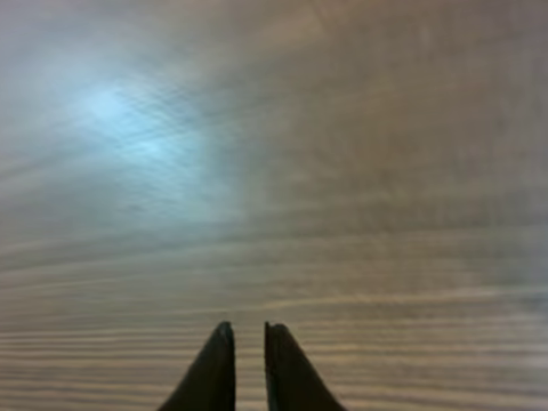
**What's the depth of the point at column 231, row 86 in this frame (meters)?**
Depth: 0.180 m.

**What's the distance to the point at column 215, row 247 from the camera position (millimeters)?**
Looks like 200 mm.

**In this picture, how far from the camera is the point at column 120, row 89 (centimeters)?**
Estimated at 20.1 cm.

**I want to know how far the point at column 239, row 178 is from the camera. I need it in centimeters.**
I'd estimate 18.8 cm.

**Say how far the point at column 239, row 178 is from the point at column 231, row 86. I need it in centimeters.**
Just about 4.6 cm.

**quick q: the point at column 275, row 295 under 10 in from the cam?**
yes

